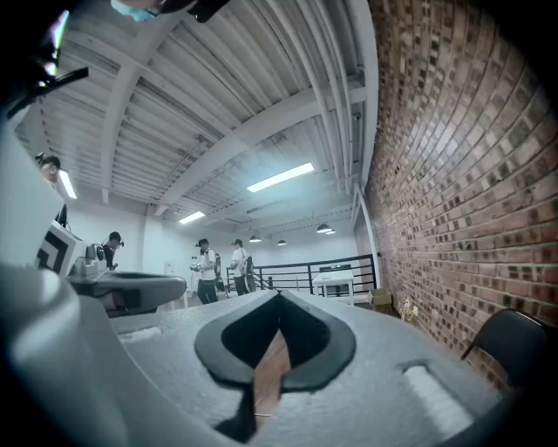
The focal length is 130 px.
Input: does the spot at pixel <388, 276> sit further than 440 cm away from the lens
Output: no
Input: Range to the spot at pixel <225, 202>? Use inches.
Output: Estimated at 159.8 in.
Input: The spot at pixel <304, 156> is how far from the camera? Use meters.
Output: About 2.435 m from the camera.
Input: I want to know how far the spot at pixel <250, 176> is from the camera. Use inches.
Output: About 113.9 in from the camera.
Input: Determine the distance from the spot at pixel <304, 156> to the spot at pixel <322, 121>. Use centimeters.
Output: I'd say 80.9 cm.
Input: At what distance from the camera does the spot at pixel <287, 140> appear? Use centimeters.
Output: I'd say 200.4 cm.
